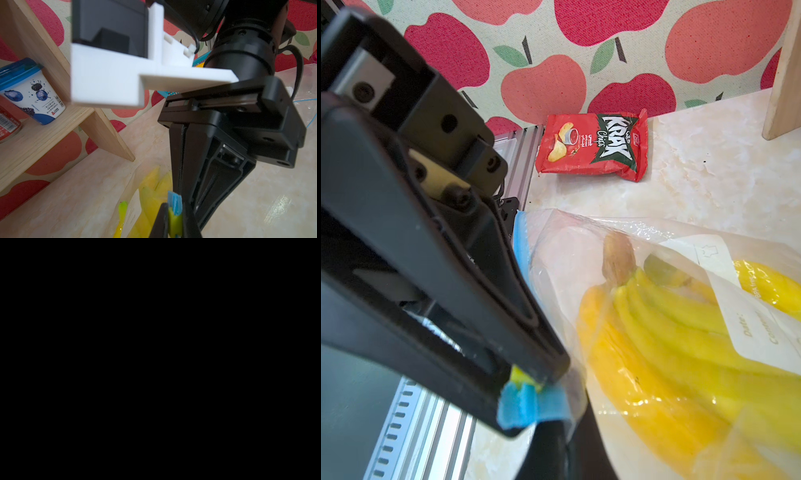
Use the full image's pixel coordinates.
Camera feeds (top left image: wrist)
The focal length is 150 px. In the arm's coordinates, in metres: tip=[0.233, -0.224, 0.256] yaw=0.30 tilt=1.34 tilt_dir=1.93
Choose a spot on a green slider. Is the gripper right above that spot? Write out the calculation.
Green slider: at (175, 218)
Going straight down, the gripper lands at: (175, 208)
Gap right in the image ≈ 0.004 m
Gap up in the image ≈ -0.011 m
Image right, in the arm's axes = (cos(yaw), sin(yaw)) = (cos(0.30), sin(0.30)) = (0.955, 0.296)
Image up, in the arm's axes = (-sin(yaw), cos(yaw)) = (-0.296, 0.955)
Move = gap right · image right + gap up · image up = 0.004 · (0.955, 0.296) + (-0.011) · (-0.296, 0.955) = (0.007, -0.009) m
New position = tip + move = (0.233, -0.224) + (0.007, -0.009) = (0.240, -0.233) m
Length of the move = √(0.007² + (-0.009)²) = 0.011 m
Lined up (within 0.02 m)? 0.011 < 0.02, so yes
